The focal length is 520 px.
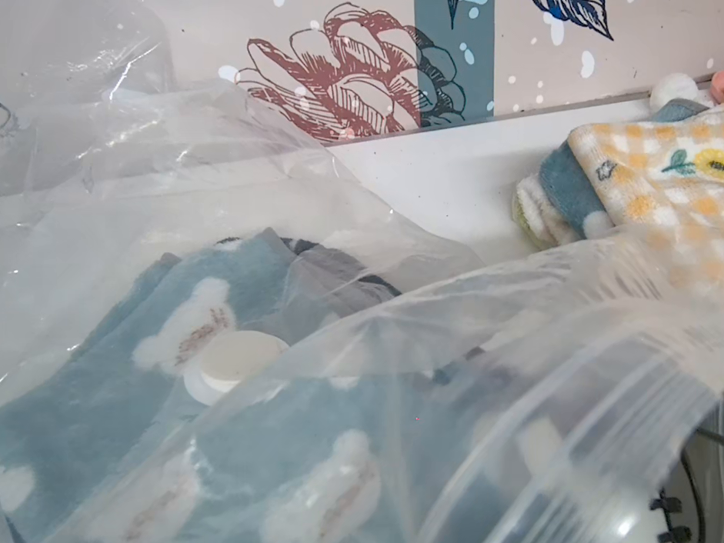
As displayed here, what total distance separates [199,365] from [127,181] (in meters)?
0.265

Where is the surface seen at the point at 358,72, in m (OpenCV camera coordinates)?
(0.000, -0.193, 0.554)

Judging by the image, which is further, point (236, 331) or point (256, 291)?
point (256, 291)

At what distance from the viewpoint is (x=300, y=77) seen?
21.60 inches

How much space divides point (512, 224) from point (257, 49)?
0.292 metres

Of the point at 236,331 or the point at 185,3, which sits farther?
the point at 185,3

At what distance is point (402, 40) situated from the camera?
538 millimetres

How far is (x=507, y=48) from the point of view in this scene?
1.828ft

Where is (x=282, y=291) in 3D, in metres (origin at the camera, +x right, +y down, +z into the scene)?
(-0.055, 0.015, 0.386)

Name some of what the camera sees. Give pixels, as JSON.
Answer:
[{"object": "blue bear-print blanket", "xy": [166, 469]}, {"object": "vacuum bag", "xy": [46, 229]}, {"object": "white valve cap", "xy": [231, 362]}]

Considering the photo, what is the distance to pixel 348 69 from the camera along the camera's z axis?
0.551 meters

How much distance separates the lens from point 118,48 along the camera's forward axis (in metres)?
0.510

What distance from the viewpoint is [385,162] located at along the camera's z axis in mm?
532

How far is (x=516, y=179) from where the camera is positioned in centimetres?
49.9

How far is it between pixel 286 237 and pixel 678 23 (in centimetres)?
49.8

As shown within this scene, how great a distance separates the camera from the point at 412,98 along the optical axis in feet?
1.898

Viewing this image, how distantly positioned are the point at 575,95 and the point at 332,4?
0.988ft

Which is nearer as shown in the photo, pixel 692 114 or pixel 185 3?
pixel 692 114
